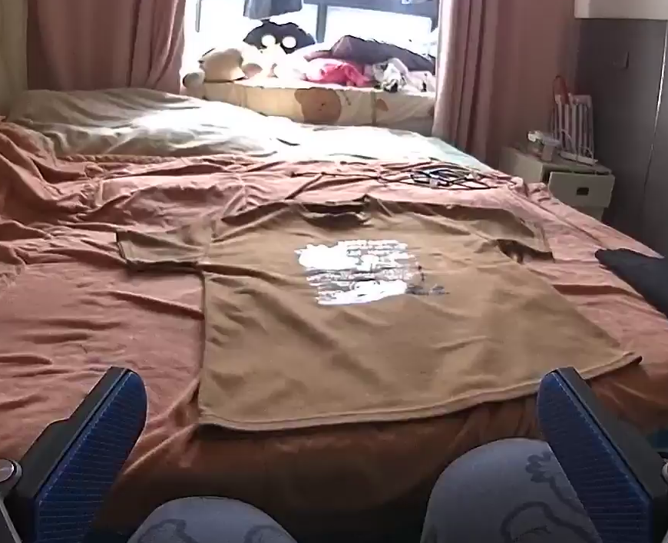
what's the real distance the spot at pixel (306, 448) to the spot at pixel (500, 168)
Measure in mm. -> 1983
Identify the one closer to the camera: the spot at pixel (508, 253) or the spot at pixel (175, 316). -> spot at pixel (175, 316)
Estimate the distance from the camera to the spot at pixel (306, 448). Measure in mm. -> 383
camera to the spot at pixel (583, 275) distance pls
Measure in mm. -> 751
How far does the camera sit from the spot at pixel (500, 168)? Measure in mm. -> 2085
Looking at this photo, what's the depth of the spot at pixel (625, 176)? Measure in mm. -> 1806
